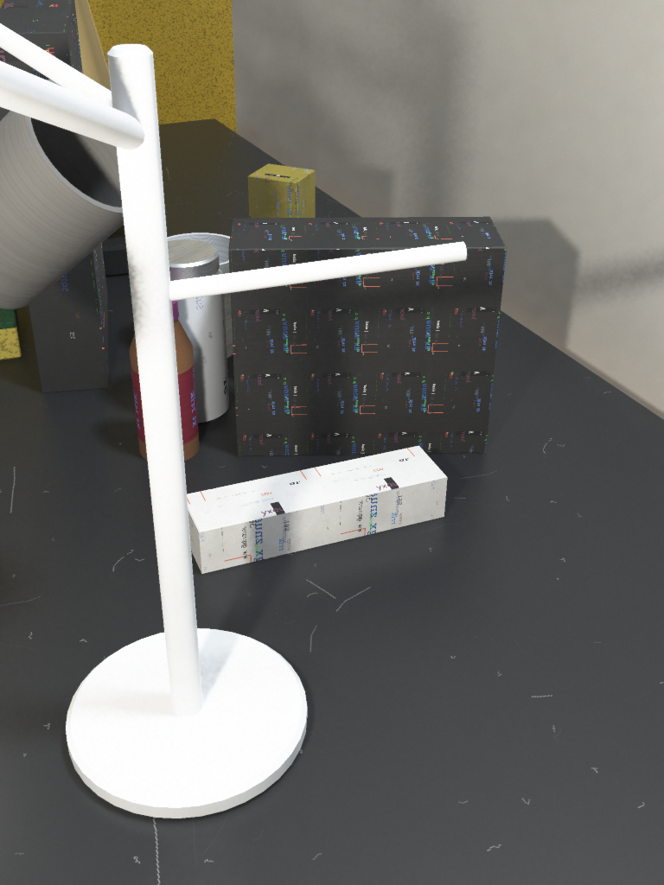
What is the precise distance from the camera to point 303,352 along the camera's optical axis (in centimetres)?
76.1

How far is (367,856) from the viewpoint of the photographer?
0.500 m

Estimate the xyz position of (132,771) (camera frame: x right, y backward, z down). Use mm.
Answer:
(-101, -525, 167)

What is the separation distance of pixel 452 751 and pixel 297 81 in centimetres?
114.1

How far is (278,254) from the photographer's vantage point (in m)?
0.721

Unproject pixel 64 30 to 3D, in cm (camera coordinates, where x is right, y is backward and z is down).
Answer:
(-19.5, -75.0, -29.9)

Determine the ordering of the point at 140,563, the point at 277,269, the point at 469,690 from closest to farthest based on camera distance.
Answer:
the point at 277,269 → the point at 469,690 → the point at 140,563

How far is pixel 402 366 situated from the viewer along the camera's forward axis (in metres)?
0.771

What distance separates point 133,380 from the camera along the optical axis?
30.42 inches

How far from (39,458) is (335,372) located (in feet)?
0.792

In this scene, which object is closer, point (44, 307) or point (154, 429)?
point (154, 429)

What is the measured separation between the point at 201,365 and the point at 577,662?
1.221 ft

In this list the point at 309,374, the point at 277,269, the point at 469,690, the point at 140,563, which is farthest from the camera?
the point at 309,374

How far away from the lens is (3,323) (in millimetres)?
925

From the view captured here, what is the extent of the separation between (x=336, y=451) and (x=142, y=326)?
0.385 m

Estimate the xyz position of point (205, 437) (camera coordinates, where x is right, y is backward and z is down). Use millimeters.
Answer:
(-102, -831, -4)

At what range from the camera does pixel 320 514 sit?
2.280 feet

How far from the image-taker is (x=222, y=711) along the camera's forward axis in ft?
1.838

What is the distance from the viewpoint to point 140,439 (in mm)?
797

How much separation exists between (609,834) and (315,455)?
38.1 cm

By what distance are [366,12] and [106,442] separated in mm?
706
